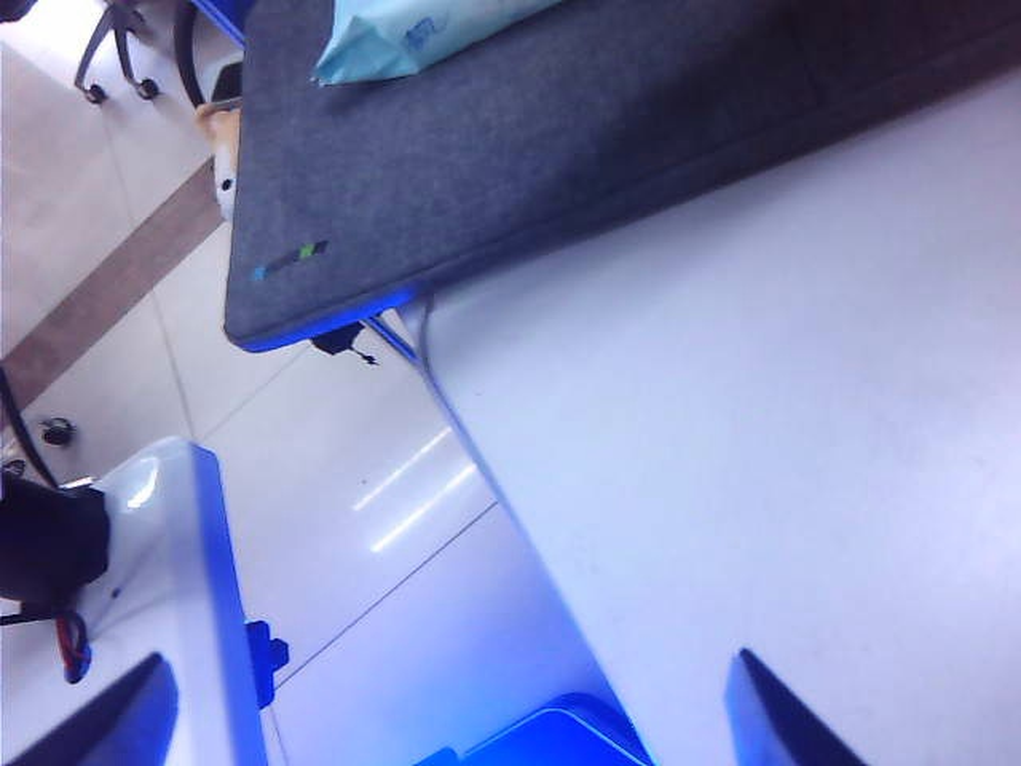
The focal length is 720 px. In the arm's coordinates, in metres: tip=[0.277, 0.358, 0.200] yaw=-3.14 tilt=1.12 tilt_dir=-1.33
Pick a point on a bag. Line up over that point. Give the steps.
Bag: at (385, 39)
Where the gripper would land: (733, 747)
Offset right in the image ≈ -0.125 m
Offset up in the image ≈ 0.326 m
Image right, in the arm's axes = (cos(yaw), sin(yaw)) = (cos(-3.14), sin(-3.14)) = (-1.000, -0.002)
Image up, in the arm's axes = (-sin(yaw), cos(yaw)) = (0.002, -1.000)
Move = offset right × image right + offset up × image up = -0.125 × (-1.000, -0.002) + 0.326 × (0.002, -1.000) = (0.126, -0.326) m
Goal = tip + move = (0.277, 0.358) + (0.126, -0.326) = (0.403, 0.032) m
Distance to move = √(0.126² + (-0.326)²) = 0.350 m
Lined up before the move (within 0.02 m)? 0.350 ≥ 0.02, so no
